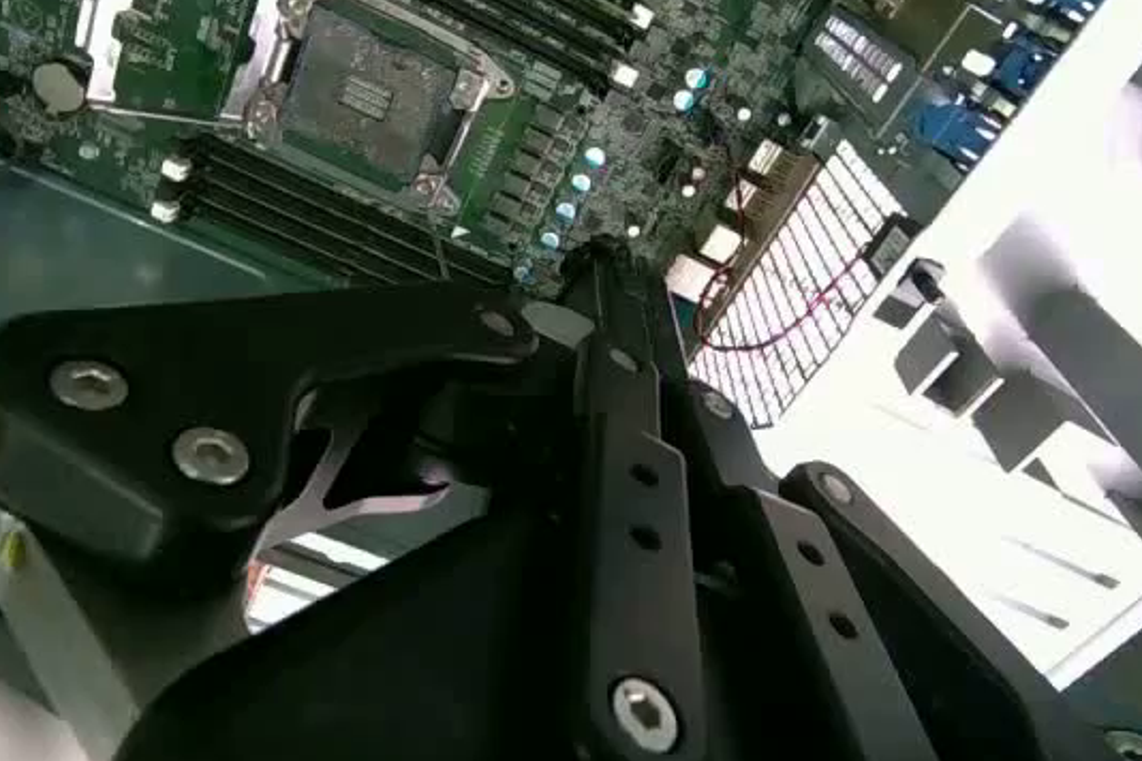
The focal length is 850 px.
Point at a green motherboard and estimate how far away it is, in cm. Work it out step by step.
Position in the image: (377, 63)
Edge pixels: (1, 70), (790, 70)
Size in pixels = 790 - 1 = 789 px
Real size: about 31.5 cm
Depth = focal length * real size / size in pixels = 850 * 31.5 / 789 = 33.9 cm
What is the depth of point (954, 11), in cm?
21.8
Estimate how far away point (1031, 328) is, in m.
0.40
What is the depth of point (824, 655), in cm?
7.9
